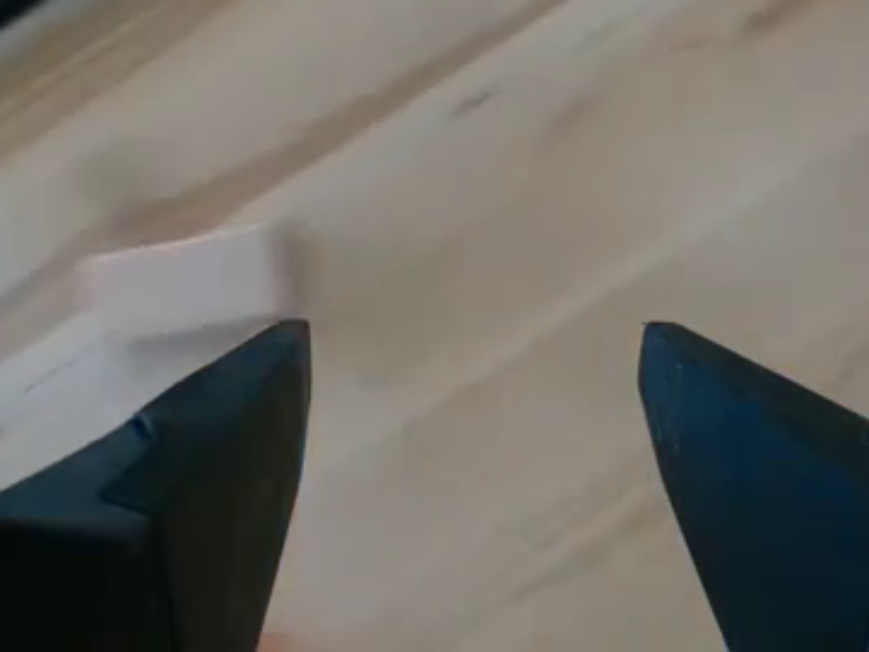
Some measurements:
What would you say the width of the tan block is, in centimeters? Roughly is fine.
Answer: 3 cm.
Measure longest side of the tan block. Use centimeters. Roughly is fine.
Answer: 7 cm.
